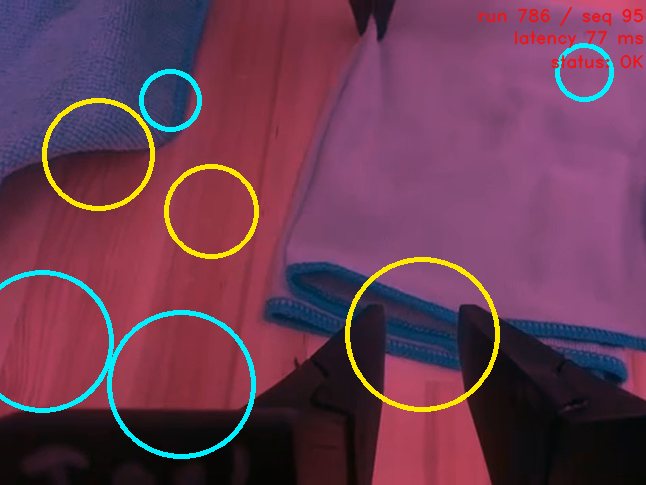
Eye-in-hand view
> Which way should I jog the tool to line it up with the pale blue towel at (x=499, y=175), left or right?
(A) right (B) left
A
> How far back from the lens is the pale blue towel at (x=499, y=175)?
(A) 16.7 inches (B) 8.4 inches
B
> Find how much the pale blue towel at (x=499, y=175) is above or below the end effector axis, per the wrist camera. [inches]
Up 0.5 inches
